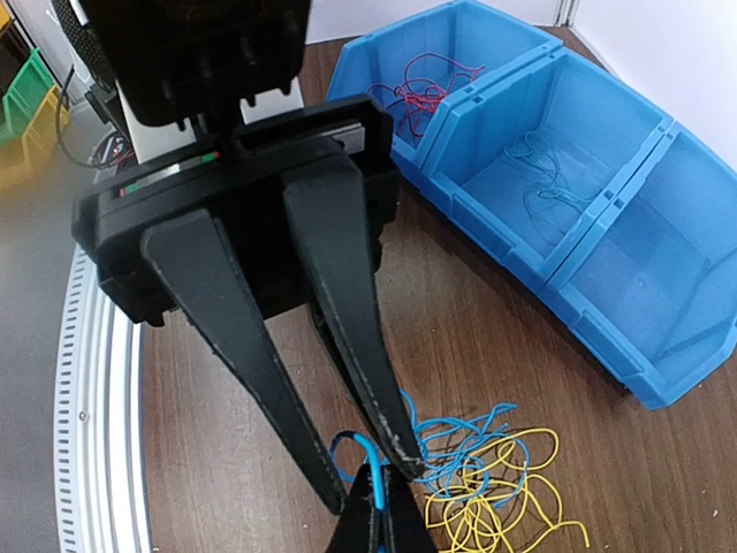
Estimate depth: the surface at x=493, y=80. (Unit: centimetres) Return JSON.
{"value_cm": 32.5}

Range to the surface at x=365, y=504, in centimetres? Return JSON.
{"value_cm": 7.1}

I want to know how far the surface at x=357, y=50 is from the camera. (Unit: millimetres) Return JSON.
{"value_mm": 367}

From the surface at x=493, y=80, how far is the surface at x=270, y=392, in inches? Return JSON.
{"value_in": 13.7}

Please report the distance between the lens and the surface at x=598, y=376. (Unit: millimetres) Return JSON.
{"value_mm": 312}

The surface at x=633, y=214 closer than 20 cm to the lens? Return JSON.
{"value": false}

